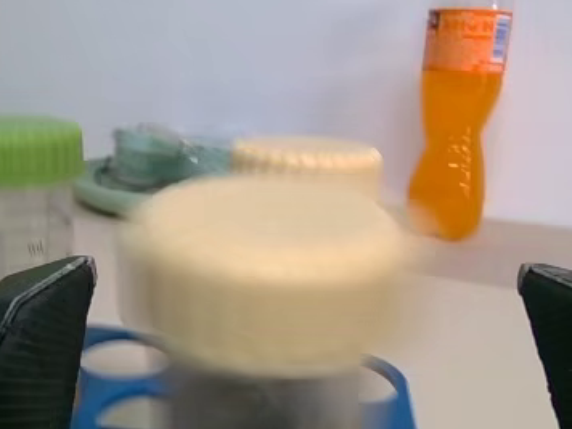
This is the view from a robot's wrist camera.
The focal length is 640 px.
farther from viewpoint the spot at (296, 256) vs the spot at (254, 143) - The spot at (254, 143).
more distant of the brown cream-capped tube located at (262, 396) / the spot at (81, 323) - The spot at (81, 323).
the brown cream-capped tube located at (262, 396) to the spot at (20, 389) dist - 27 mm.
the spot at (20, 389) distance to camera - 68 mm.
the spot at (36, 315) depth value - 75 mm.
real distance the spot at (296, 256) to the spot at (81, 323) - 41 mm.
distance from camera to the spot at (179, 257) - 70 mm.
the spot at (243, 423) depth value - 74 mm.
